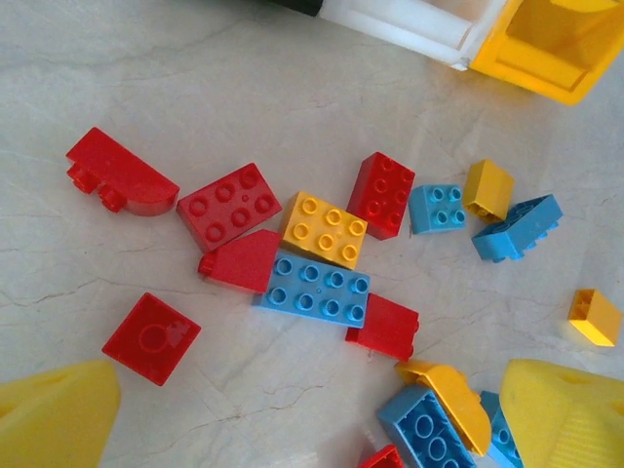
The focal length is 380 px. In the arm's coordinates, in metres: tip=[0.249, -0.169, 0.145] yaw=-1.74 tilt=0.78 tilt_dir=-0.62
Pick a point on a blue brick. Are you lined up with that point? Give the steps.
Blue brick: pixel (306, 288)
Spot straight below the gripper: (214, 350)
Offset right in the picture ≈ 0.046 m
Offset up in the picture ≈ 0.033 m
Picture right, in the arm's axes = (cos(yaw), sin(yaw)) = (cos(-1.74), sin(-1.74)) = (-0.168, -0.986)
Picture up, in the arm's axes = (-sin(yaw), cos(yaw)) = (0.986, -0.168)
Move = offset right · picture right + offset up · picture up = 0.046 · (-0.168, -0.986) + 0.033 · (0.986, -0.168) = (0.025, -0.051) m
Target = tip + move = (0.249, -0.169) + (0.025, -0.051) = (0.274, -0.220) m
Distance to move = √(0.025² + (-0.051)²) = 0.057 m
Lined up (within 0.02 m)? 0.057 ≥ 0.02, so no
